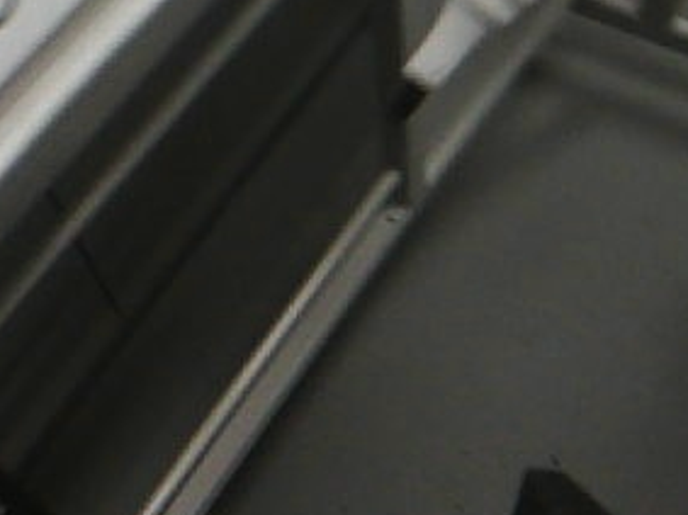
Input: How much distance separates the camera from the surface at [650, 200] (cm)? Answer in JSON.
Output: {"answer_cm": 121.1}
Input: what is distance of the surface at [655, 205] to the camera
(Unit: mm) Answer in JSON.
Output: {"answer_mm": 1209}
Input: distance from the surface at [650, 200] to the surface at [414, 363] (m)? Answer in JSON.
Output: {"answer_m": 0.289}
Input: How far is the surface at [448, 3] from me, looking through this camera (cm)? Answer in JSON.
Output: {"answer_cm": 20.0}
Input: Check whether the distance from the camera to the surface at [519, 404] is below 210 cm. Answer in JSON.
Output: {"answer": true}
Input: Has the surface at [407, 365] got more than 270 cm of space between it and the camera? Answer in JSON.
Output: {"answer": false}
